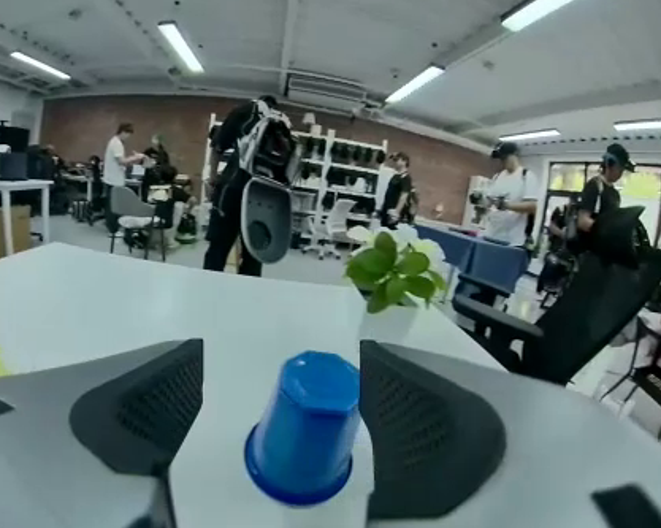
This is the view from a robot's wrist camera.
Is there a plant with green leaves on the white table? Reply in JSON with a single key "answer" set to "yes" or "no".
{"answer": "yes"}

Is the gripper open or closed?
The gripper is open, with a wide gap between its two fingers.

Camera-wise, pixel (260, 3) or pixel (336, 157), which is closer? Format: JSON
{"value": "pixel (260, 3)"}

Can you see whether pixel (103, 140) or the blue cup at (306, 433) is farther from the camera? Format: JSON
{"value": "pixel (103, 140)"}

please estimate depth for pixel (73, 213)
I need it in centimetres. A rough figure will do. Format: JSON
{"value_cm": 250}

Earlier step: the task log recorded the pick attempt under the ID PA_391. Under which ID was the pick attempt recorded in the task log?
The pick attempt was recorded under the ID PA_391.

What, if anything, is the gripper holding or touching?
It doesn't appear to be gripping anything, though an upside-down blue cup is between its fingers.

